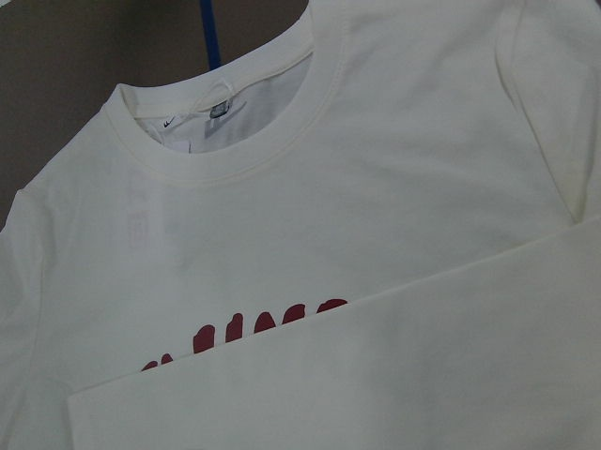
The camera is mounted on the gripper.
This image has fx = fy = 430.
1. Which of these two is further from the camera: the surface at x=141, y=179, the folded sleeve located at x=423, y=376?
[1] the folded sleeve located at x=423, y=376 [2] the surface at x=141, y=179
2
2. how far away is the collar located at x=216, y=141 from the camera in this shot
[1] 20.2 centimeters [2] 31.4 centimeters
2
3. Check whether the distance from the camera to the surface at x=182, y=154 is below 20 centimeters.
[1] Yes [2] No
2
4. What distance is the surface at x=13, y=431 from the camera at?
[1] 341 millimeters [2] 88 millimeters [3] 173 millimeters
1
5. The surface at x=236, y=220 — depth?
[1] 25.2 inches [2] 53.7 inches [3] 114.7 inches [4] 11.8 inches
4
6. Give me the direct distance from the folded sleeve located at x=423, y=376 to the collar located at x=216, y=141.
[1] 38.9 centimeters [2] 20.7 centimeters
2
